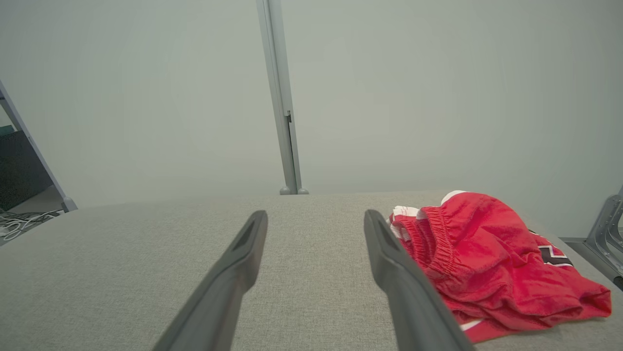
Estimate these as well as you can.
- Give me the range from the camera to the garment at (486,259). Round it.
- Roughly 23 centimeters.
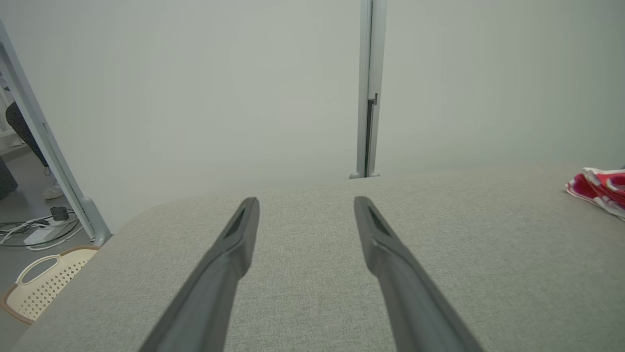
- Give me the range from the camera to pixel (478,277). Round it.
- Roughly 27 centimeters.
